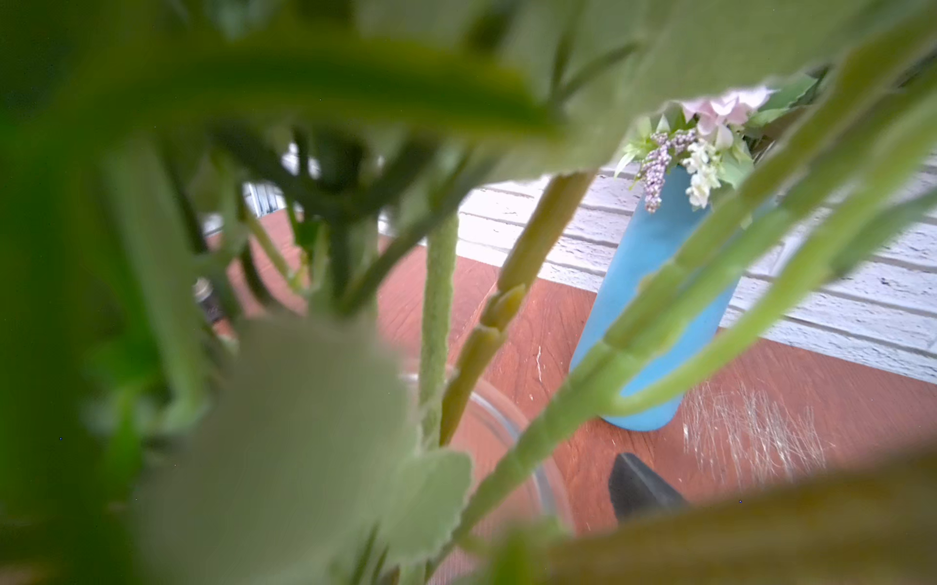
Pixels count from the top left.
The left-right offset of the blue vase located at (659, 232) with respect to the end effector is 15.1 centimeters to the right.
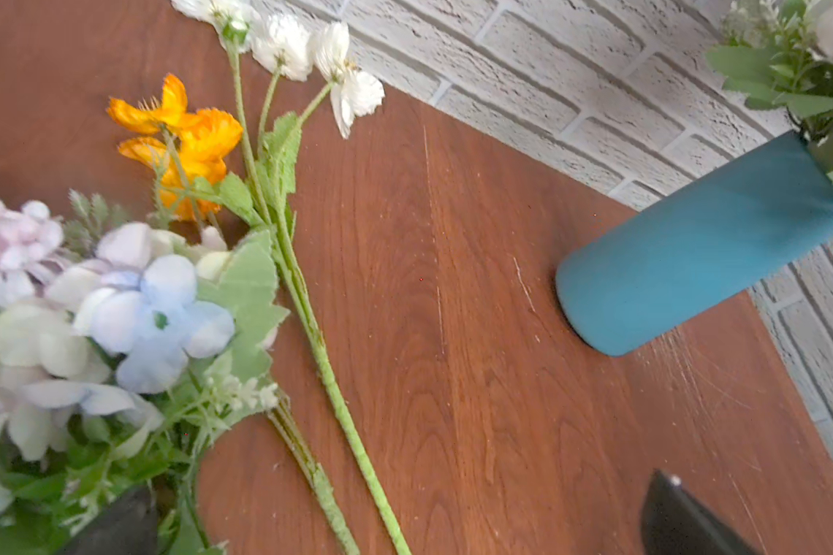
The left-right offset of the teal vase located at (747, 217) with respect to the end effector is 25.1 centimeters to the right.
